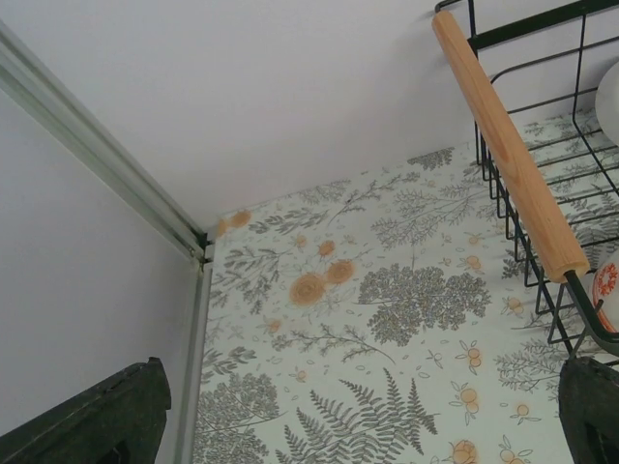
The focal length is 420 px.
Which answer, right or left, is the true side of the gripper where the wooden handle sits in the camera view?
right
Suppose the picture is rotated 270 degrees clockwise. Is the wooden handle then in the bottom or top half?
top
